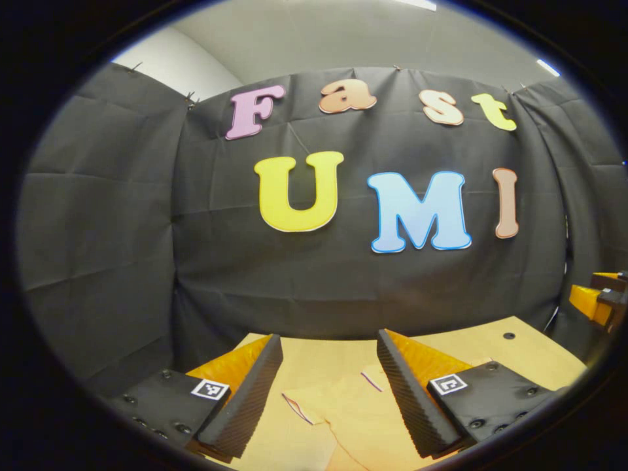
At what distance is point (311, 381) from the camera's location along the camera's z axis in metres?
0.49

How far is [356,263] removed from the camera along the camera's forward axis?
0.78 m

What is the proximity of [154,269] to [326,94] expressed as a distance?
55.67 inches

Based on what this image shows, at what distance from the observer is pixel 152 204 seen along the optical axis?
0.86m

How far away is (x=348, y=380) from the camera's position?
482 millimetres

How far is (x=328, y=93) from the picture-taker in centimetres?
95.6

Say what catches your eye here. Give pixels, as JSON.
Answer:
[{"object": "shirt", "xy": [347, 418]}, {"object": "bench", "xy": [496, 350]}]

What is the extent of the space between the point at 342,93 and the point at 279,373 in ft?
5.05

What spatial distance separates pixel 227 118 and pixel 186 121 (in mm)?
441

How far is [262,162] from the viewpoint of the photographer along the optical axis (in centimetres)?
92.7

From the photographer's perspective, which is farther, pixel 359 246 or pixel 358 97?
pixel 358 97

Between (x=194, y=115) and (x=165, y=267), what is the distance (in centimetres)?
124.3

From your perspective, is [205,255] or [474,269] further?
[205,255]

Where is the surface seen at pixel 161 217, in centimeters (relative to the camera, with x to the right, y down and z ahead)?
(-83.8, -11.5, 92.7)

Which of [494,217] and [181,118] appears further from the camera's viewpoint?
[181,118]

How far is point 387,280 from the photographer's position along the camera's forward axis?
74.5 cm

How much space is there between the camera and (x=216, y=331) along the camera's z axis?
863 mm

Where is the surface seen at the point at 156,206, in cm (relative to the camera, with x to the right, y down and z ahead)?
(-85.6, -18.2, 89.1)
